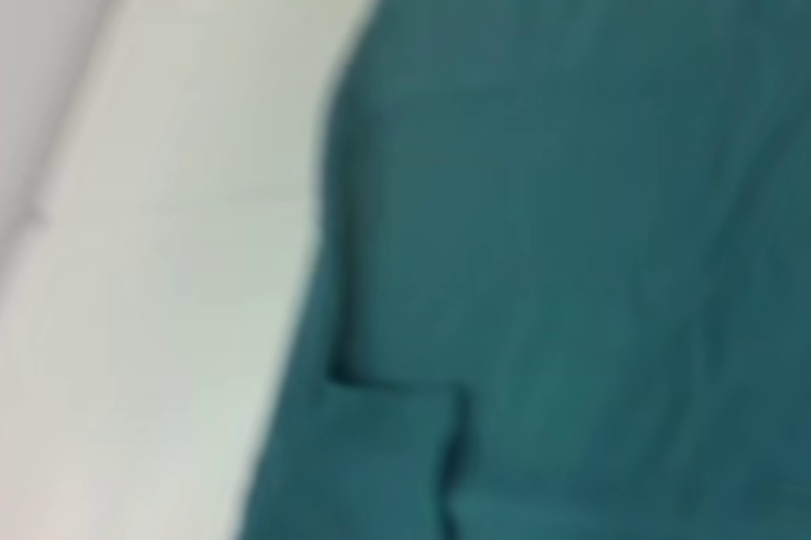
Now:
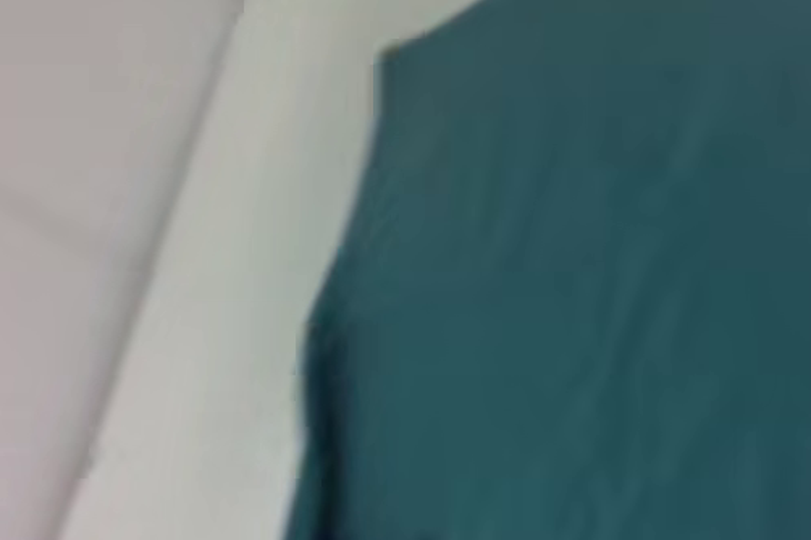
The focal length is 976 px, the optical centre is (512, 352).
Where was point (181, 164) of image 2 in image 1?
out of view
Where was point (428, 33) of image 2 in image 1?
out of view
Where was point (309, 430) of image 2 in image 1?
[324, 233]
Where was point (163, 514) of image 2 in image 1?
[128, 293]
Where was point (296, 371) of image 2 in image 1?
[307, 158]
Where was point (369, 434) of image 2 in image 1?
[398, 250]
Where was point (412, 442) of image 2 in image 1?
[456, 271]
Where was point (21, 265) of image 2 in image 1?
out of view
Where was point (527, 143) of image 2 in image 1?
out of view
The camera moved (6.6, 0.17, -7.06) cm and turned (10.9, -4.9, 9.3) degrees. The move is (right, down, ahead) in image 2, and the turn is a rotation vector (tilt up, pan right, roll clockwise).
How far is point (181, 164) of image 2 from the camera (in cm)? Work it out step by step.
Same point in image 1: out of view, so can't triangulate
Estimated depth: about 97.3 cm
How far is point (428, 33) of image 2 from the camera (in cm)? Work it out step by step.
Same point in image 1: out of view, so can't triangulate
Estimated depth: about 71.0 cm
